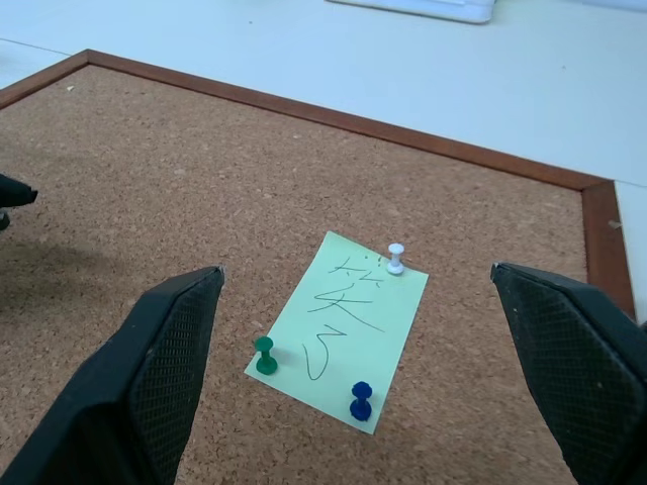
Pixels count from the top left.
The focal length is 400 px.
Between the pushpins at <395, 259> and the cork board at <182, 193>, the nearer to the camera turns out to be the pushpins.
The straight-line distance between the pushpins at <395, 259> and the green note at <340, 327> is 1.5 inches.
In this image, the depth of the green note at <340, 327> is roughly 6.2 inches.
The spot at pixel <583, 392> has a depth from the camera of 2.7 inches.
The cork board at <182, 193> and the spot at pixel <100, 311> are 3.0 inches apart.
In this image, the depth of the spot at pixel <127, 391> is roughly 2.2 inches.
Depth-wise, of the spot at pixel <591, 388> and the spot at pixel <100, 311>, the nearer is the spot at pixel <591, 388>.
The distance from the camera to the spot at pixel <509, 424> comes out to 5.3 inches.
